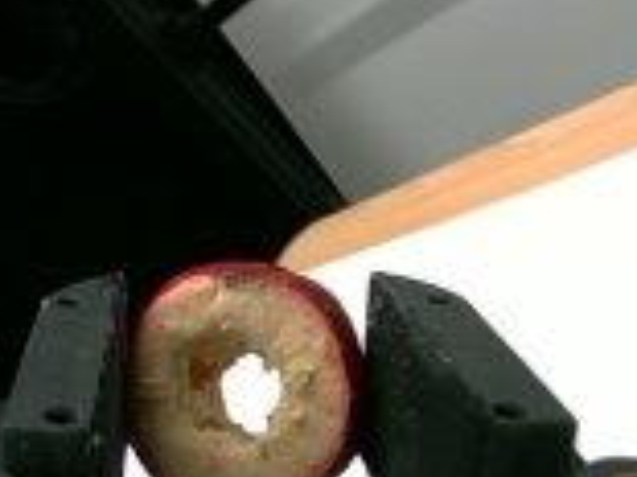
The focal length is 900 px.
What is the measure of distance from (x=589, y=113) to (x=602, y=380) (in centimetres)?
21.6

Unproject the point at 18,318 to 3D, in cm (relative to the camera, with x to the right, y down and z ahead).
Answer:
(-48.3, 12.9, 138.3)

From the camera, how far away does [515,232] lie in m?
0.408

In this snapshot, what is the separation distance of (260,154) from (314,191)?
0.126 meters

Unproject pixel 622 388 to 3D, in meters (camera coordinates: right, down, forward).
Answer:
(0.090, 0.046, 0.286)

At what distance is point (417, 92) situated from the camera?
5.695ft

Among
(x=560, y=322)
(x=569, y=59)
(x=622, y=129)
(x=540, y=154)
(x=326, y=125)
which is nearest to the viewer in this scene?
(x=560, y=322)

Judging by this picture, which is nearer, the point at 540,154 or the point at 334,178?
the point at 540,154

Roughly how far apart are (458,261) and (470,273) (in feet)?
0.054

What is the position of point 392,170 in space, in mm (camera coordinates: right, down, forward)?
(140, -133, 1855)

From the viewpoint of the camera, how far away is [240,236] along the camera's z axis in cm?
168.4

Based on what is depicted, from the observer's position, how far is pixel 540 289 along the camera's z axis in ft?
1.172

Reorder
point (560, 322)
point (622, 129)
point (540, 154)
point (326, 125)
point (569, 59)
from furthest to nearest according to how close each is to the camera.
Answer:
point (326, 125) > point (569, 59) > point (540, 154) > point (622, 129) > point (560, 322)

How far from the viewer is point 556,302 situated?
0.344 meters

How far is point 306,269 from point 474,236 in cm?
16.8

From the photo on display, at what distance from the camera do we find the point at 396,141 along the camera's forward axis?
5.942 feet

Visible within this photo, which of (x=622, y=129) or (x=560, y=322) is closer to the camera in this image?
(x=560, y=322)

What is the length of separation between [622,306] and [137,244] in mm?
1317

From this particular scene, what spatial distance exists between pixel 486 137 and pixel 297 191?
1.229 feet

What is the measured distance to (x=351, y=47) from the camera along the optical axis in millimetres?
1727

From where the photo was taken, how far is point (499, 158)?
0.508m

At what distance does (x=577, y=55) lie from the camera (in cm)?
158.8
